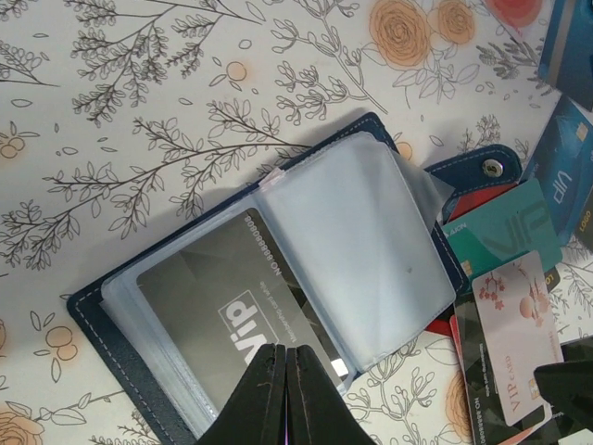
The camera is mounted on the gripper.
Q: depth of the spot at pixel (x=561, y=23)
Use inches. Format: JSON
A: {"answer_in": 10.4}
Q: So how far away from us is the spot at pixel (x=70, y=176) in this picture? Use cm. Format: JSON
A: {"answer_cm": 15.0}
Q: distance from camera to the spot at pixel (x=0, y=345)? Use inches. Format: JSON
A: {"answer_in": 5.4}
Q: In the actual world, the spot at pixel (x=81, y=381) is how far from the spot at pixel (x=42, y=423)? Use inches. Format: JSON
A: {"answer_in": 0.7}
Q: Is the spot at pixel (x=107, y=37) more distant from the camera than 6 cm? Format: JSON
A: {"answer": true}
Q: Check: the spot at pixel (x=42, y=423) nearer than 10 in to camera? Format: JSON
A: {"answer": true}
